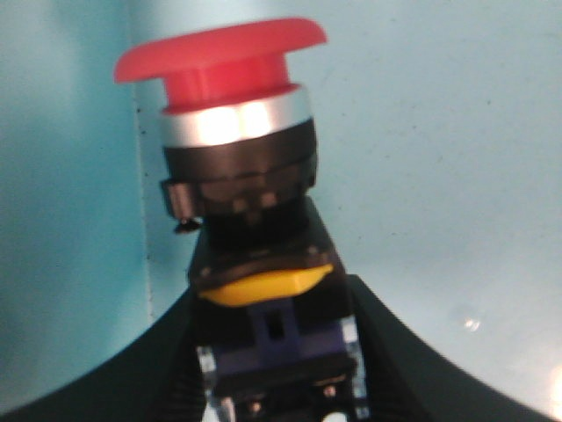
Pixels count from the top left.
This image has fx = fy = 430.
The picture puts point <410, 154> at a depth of 6.1 inches.
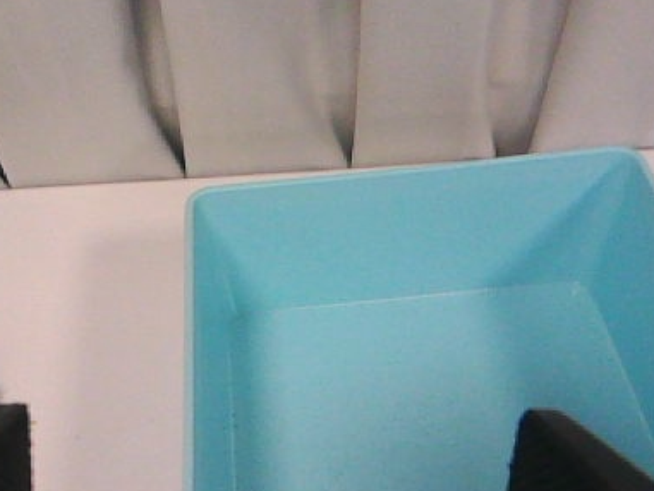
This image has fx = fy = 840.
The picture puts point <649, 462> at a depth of 17.3 inches.
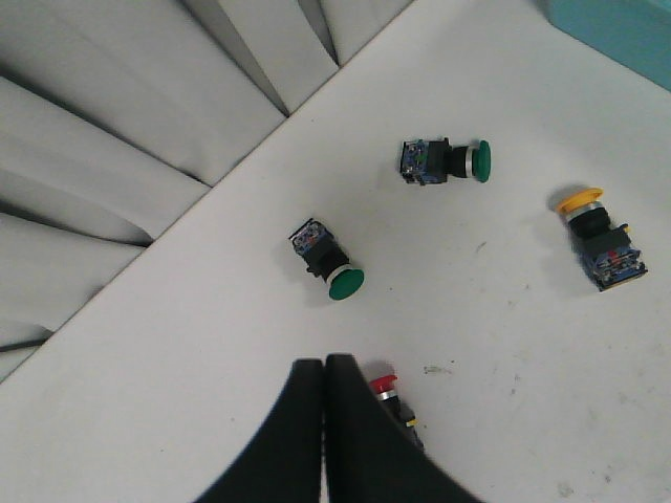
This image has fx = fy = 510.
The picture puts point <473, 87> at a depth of 19.8 inches.
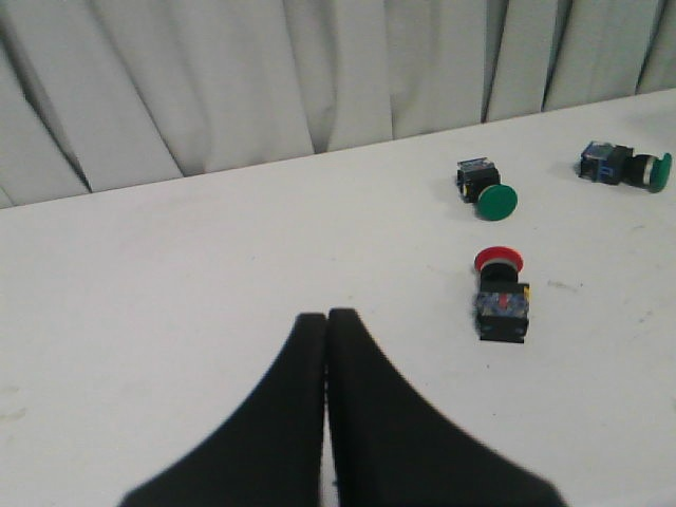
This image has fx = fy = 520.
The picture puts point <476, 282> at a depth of 17.8 inches.
